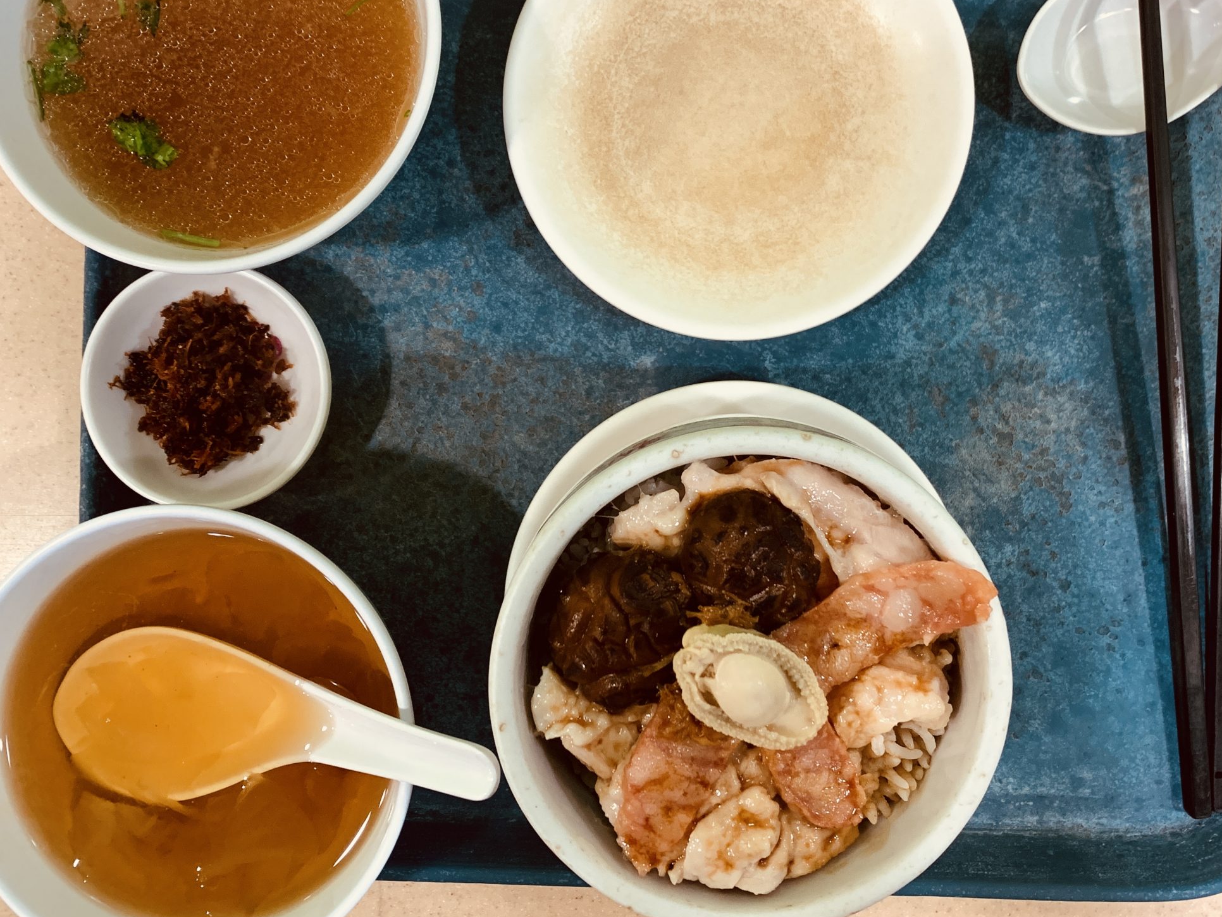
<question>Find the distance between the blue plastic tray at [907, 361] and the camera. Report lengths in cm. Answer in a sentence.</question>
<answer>The z-distance from the camera to the blue plastic tray at [907, 361] is 36.1 cm.</answer>
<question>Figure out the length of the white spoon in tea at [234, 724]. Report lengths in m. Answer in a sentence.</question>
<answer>The real-world length of the white spoon in tea at [234, 724] comes to approximately 0.127 m.</answer>
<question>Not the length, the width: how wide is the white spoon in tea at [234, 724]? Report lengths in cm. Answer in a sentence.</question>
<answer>The white spoon in tea at [234, 724] is approximately 3.8 cm in width.</answer>
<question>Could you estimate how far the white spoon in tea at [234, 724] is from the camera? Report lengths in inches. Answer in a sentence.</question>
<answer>From where the picture was taken, the white spoon in tea at [234, 724] is about 12.5 in away.</answer>
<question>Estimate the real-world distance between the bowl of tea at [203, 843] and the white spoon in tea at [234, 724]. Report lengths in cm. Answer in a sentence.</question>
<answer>The bowl of tea at [203, 843] and the white spoon in tea at [234, 724] sit about 3.8 cm from each other.</answer>
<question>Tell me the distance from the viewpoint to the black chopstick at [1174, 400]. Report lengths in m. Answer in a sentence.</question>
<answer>From the lens, the black chopstick at [1174, 400] is about 0.343 m away.</answer>
